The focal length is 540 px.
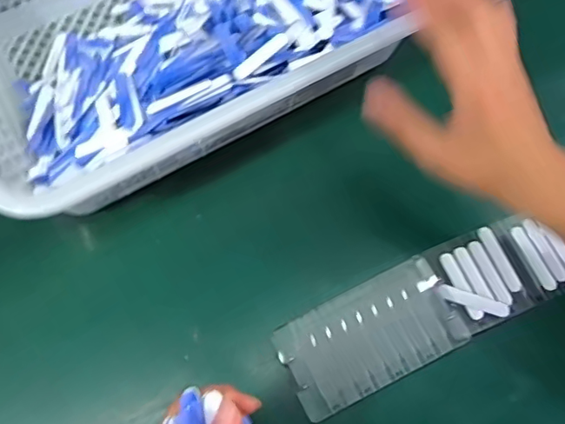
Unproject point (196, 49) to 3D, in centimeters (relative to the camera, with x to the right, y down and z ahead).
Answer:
(-6.6, -12.4, 41.2)

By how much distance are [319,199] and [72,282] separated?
195 millimetres

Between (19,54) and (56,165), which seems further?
(19,54)

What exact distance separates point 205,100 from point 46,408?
0.790 feet

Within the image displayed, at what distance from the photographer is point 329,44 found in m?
0.401

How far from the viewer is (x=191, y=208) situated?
0.416 metres

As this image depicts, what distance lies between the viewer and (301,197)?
42.5cm

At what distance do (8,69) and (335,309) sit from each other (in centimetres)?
33.9

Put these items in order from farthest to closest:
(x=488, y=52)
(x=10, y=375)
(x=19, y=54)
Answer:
(x=19, y=54) > (x=10, y=375) > (x=488, y=52)

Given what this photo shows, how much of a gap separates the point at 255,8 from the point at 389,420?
12.31 inches

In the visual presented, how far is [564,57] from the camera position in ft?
1.728

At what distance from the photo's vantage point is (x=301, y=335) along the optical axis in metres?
0.374

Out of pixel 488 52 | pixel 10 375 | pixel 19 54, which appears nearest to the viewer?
pixel 488 52

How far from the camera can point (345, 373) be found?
0.364 metres

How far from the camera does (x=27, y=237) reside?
15.77 inches

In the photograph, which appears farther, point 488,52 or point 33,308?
point 33,308

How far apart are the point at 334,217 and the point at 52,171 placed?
0.212 meters

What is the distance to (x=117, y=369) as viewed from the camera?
376 mm

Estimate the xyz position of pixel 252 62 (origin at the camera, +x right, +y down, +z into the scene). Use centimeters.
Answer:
(-2.2, -11.2, 40.0)

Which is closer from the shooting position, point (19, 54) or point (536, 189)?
point (536, 189)

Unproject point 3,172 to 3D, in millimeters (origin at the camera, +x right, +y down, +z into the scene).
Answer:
(-187, -27, 360)

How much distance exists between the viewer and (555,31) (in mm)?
522

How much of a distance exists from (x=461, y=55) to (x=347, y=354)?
0.206 metres
